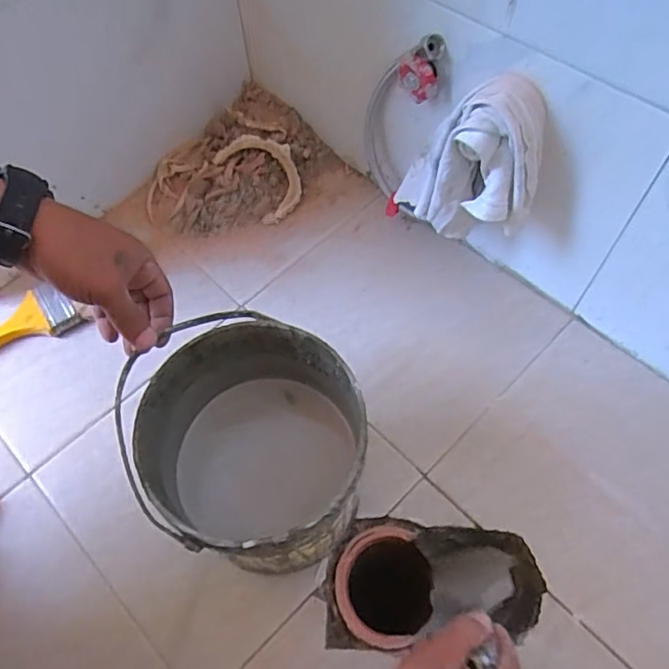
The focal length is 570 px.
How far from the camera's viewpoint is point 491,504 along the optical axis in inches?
23.53

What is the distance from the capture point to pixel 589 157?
536 mm

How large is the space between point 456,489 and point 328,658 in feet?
0.678

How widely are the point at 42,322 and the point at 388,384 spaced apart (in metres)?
0.430

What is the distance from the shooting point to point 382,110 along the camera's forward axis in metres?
0.674

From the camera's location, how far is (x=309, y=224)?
779 mm

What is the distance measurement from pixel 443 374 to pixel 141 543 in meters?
0.372

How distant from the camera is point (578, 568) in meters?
0.568

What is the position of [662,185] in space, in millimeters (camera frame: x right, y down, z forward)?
(286, -130, 499)

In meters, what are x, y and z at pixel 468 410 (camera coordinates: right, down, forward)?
(0.152, 0.086, 0.646)

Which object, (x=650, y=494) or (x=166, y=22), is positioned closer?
(x=650, y=494)

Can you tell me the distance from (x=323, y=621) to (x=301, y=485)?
0.135m

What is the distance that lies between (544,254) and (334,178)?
0.314 m

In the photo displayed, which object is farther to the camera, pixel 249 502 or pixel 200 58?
pixel 200 58

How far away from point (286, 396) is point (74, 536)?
267mm

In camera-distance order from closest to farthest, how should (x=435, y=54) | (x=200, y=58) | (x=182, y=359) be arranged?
(x=182, y=359) → (x=435, y=54) → (x=200, y=58)

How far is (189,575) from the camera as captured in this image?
55.8 cm

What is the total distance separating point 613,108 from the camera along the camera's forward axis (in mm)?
485

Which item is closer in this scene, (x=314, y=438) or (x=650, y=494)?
(x=314, y=438)

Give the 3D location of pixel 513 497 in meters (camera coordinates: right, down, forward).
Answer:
(0.188, 0.171, 0.599)

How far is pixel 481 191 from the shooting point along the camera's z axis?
57.9 centimetres

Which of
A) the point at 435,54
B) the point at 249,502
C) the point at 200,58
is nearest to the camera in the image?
the point at 249,502

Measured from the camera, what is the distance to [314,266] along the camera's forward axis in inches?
29.35
